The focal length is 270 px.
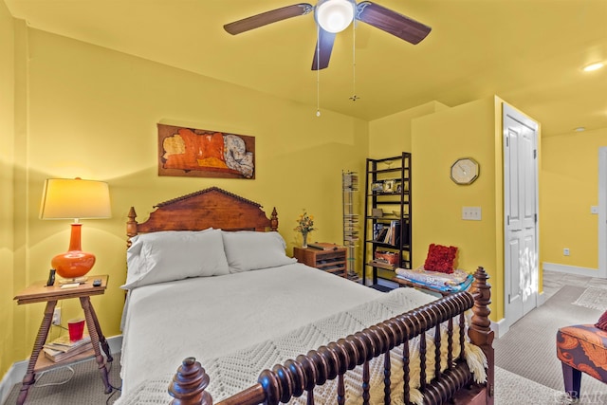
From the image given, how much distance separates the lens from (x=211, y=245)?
2338 millimetres

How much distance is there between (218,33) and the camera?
7.04ft

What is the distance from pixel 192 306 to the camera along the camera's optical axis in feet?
5.22

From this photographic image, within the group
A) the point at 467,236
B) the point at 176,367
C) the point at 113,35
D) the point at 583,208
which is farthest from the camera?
the point at 583,208

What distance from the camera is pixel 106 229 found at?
2.35m

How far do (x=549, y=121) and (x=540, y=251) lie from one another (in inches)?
85.7

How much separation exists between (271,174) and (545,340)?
10.4 feet

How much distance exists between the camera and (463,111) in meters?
2.86

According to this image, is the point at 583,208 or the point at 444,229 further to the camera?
the point at 583,208

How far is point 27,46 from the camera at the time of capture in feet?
6.87

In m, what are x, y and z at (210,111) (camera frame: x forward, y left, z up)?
(2.87, 0.98, 0.95)

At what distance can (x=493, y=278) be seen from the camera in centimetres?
266

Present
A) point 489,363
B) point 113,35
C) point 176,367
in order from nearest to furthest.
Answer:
point 176,367
point 489,363
point 113,35

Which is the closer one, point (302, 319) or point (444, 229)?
point (302, 319)

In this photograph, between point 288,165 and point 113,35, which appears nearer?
point 113,35

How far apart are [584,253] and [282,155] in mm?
5405

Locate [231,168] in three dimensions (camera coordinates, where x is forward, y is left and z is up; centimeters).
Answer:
(297, 78, 37)

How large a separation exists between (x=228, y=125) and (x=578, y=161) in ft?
19.0

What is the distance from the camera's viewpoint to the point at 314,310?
1531mm

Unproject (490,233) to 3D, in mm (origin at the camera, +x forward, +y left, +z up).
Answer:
(2664, -1823, -305)

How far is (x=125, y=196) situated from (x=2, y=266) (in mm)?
884

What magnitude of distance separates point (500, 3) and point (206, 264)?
2.78 m

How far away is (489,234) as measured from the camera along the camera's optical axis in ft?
8.76
